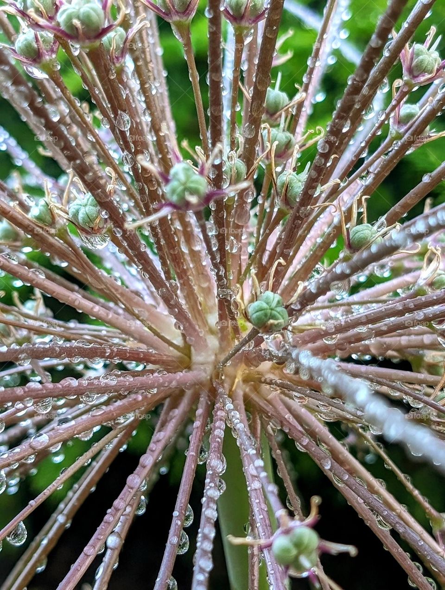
(1) Quick check: how far is the green seed pod seen at (185, 185) from the radiating stem seen at (194, 83)?
Solution: Roughly 0.045 m
(2) i need the depth for the radiating stem seen at (194, 83)
Solution: Roughly 0.153 m
(3) camera to the green seed pod seen at (185, 185) distance pls
Solution: Roughly 0.117 m
(4) Please identify which of the point at (208, 323) and the point at (365, 233) is nearest the camera.
Solution: The point at (365, 233)
(5) What's the range from the camera to the point at (207, 316)?
Solution: Roughly 0.178 m
(6) At what distance from the camera does the point at (167, 243) appear?
Solution: Roughly 0.155 m
